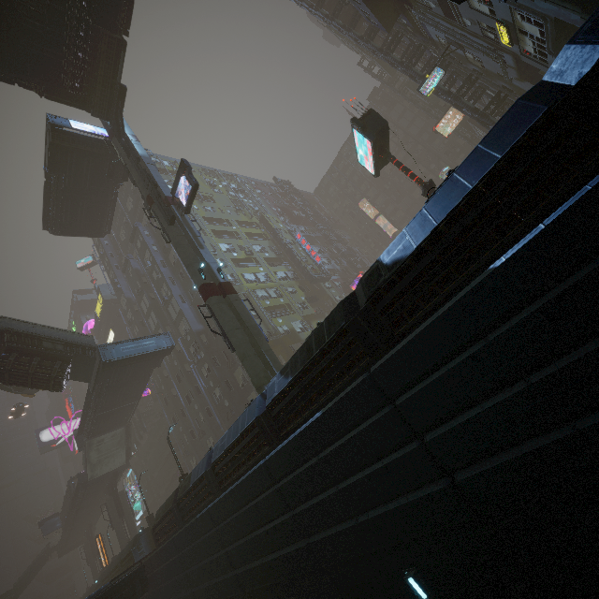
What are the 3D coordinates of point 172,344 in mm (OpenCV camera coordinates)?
(-11942, 4275, 28203)

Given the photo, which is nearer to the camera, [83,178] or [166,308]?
[83,178]

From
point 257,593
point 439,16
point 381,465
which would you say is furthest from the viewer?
point 439,16

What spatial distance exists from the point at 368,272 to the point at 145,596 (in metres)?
29.9

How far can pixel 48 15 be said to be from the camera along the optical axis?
1930cm

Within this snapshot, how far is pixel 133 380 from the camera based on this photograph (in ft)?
98.9

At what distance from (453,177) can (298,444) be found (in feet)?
28.3

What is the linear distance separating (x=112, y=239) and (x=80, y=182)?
27027 millimetres

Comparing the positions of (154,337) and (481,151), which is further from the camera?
(154,337)

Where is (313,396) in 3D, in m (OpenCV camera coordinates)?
(0.44, 3.14, 9.72)

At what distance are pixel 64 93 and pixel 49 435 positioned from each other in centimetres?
8502

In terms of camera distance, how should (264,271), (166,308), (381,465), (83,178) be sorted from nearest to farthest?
(381,465) → (83,178) → (166,308) → (264,271)

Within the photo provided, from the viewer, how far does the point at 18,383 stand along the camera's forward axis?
22500mm

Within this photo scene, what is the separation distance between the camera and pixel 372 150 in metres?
17.6

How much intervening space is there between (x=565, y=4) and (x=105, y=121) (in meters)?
30.5

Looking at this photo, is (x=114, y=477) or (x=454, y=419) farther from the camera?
(x=114, y=477)

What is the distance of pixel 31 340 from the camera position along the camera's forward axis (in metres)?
22.5

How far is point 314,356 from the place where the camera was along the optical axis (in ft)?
30.9

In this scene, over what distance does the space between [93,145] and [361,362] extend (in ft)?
97.9

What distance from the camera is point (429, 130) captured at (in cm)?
5941

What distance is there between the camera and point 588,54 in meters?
4.97

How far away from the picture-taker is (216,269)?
19703 millimetres

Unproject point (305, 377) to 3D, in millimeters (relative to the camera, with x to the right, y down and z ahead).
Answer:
(198, 2538, 9727)
